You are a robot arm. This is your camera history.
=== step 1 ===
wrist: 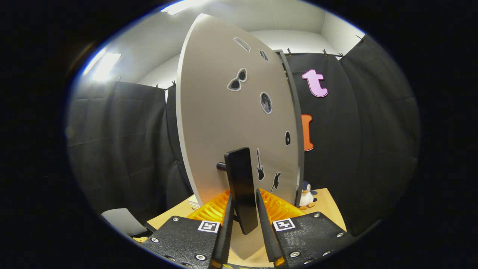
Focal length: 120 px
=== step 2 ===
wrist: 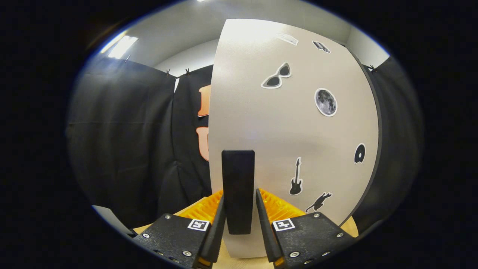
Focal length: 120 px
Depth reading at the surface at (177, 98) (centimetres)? 99.4 centimeters
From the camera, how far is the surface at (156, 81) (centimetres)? 81.3 centimeters
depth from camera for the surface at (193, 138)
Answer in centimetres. 96.1 centimeters
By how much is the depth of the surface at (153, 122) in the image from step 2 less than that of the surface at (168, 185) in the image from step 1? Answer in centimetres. 19.6 centimeters
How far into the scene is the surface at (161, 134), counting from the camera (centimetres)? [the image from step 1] 108.1 centimeters
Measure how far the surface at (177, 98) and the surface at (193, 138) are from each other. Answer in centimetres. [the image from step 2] 49.5 centimeters
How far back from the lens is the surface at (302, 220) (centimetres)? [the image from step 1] 6.0 centimeters
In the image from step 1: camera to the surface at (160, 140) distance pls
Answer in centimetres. 106.6 centimeters
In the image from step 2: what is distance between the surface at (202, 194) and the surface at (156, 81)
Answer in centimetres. 128.8 centimeters
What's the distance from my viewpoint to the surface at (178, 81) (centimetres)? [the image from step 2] 102.6 centimeters
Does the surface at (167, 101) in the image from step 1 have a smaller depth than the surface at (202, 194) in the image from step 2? nope
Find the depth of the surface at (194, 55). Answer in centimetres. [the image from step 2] 106.3 centimeters
